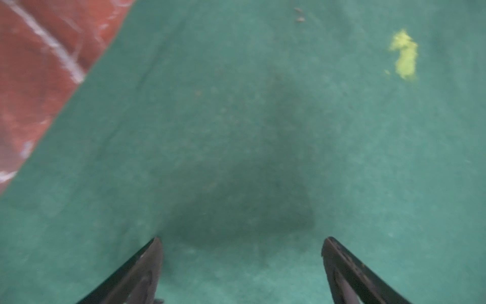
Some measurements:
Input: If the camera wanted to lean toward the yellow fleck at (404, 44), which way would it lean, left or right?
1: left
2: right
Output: 2: right
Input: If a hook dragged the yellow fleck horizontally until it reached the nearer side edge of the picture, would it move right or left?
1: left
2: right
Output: 2: right
